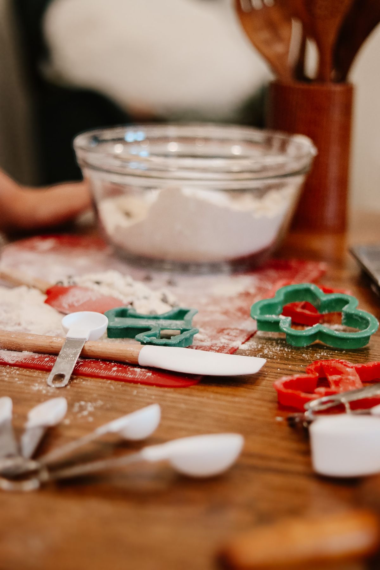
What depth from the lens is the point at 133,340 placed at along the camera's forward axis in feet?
1.88

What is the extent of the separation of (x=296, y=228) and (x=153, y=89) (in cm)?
88

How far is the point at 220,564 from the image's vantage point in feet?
0.92

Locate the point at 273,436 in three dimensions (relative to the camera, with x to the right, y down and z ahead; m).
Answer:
(0.06, 0.12, 0.41)

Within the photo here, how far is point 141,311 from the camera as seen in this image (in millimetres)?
630

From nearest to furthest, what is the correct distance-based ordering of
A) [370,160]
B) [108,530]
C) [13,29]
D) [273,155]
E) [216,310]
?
[108,530], [216,310], [273,155], [370,160], [13,29]

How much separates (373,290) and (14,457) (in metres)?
0.53

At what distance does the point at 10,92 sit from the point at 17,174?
12.0 inches

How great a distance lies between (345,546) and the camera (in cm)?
27

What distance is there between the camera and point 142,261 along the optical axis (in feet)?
2.70

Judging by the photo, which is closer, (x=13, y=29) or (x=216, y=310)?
(x=216, y=310)

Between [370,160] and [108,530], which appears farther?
[370,160]

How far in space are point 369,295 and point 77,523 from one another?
1.74 ft

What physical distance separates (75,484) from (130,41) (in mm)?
1593

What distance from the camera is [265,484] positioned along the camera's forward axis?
0.35 m

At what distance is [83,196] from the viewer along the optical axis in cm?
99

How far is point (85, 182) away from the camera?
0.92 meters

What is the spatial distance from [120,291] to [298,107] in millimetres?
552

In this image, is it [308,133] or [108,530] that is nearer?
[108,530]

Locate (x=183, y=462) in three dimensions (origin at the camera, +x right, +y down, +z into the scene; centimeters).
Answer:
(0, 11, 34)

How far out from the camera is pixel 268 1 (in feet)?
3.22

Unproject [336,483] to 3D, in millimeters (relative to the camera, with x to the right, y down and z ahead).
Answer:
(97, 131, 355)

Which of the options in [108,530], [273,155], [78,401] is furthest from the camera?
[273,155]
